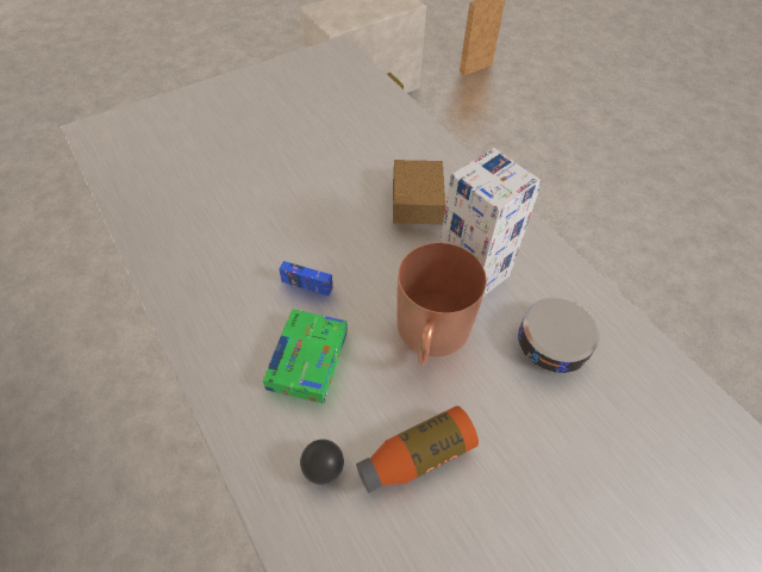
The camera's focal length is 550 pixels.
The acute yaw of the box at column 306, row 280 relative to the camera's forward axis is 73 degrees.
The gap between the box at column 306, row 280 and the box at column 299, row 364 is 1.7 inches.
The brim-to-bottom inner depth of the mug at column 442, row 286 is 3.6 inches.
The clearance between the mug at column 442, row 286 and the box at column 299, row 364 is 2.3 inches.
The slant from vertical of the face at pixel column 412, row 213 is 0 degrees.
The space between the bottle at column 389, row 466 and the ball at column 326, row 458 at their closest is 0.5 inches.
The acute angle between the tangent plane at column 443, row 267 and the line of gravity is 2 degrees.
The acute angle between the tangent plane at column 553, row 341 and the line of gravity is 90 degrees.
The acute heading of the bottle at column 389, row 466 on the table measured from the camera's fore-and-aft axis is 62 degrees.
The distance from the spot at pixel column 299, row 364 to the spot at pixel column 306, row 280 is 4.5 inches.
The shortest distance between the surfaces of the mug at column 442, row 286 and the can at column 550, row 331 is 2.1 inches.
